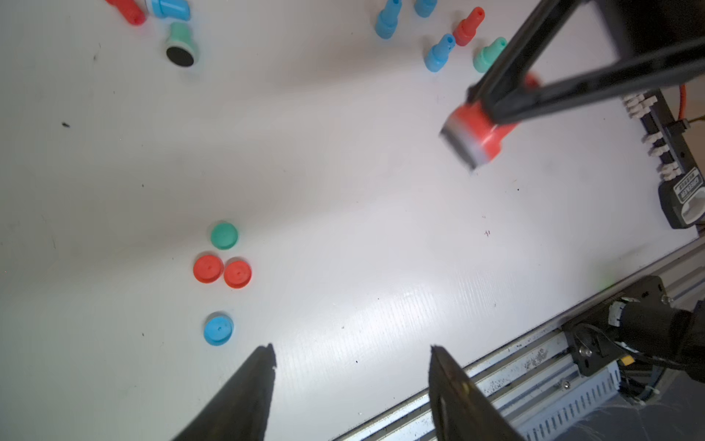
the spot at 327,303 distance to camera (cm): 27
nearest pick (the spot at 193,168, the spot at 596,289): spot at 193,168
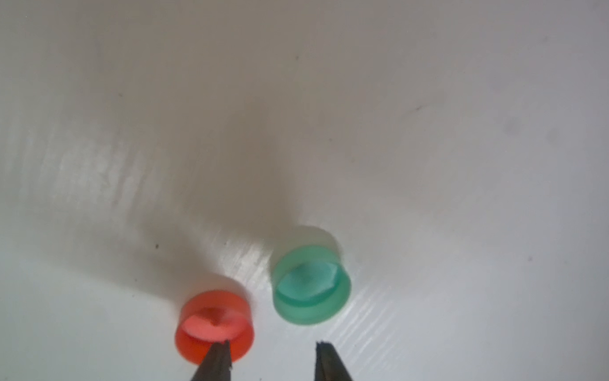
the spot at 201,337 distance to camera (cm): 10
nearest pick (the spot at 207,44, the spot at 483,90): spot at 207,44
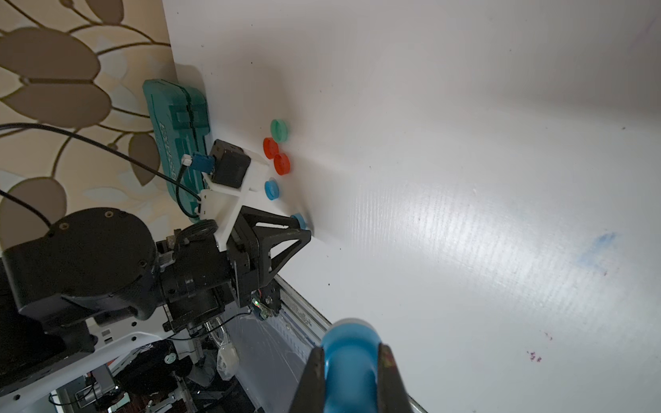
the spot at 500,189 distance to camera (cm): 16
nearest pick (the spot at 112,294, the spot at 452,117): spot at 452,117
